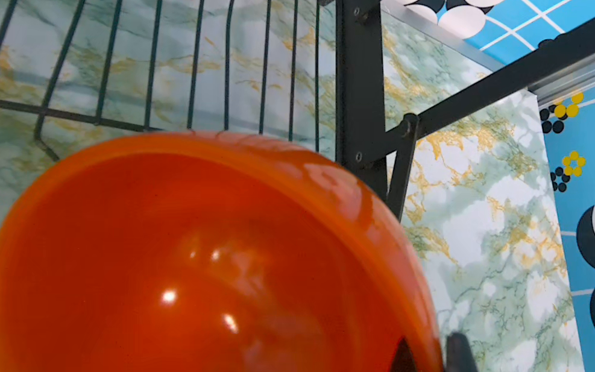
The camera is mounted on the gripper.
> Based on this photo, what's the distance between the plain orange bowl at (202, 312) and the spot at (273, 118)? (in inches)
Around 5.9 inches.
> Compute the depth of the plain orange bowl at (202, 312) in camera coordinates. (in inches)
Around 5.9 inches.
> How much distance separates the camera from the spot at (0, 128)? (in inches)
Around 8.4 inches.
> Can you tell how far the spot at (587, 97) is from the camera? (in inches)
Around 17.0 inches.
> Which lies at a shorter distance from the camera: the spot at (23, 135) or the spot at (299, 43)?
The spot at (23, 135).
